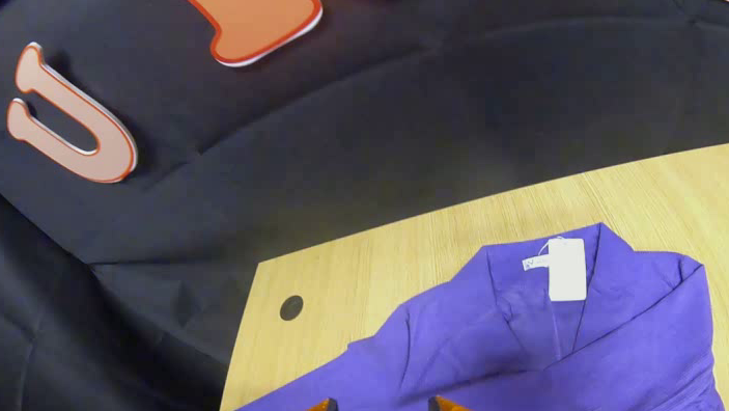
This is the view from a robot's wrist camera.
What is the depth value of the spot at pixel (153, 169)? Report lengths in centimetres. 41.5 centimetres
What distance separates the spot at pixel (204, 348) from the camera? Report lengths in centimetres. 78.9 centimetres
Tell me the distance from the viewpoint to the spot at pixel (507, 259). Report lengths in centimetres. 41.7 centimetres
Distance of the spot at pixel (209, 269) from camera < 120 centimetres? Yes
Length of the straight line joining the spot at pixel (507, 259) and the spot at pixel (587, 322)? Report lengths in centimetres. 14.8 centimetres
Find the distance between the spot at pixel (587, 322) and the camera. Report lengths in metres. 0.296 metres
